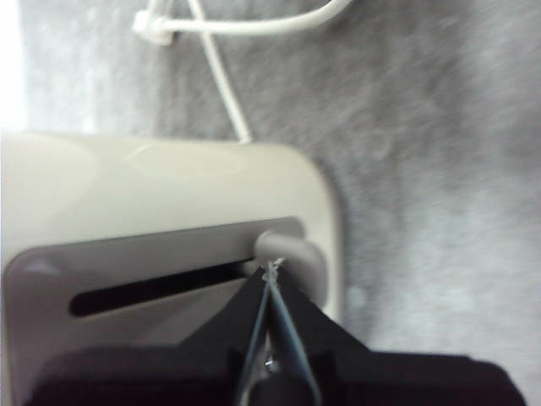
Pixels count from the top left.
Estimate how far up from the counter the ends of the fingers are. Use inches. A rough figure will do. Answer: approx. 3 in
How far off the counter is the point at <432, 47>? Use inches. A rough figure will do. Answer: approx. 0 in
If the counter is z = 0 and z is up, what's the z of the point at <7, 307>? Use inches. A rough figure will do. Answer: approx. 6 in
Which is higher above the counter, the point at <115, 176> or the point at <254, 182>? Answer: the point at <115, 176>
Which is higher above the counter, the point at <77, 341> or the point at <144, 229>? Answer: the point at <77, 341>
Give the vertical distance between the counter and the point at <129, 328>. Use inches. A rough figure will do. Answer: approx. 5 in
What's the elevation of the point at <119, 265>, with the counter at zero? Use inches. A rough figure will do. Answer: approx. 5 in
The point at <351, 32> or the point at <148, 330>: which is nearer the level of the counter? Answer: the point at <351, 32>
